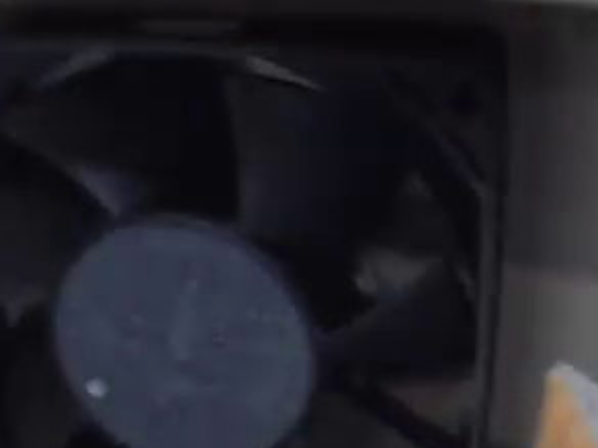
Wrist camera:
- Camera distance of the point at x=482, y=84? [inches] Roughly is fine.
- About 6 in
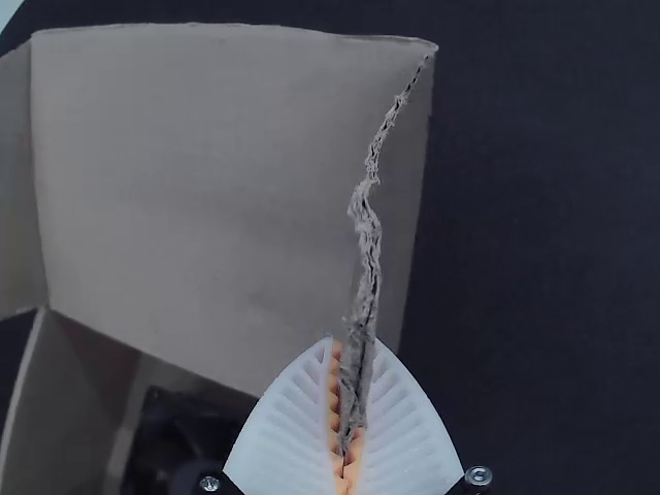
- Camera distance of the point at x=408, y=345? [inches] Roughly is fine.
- About 11 in
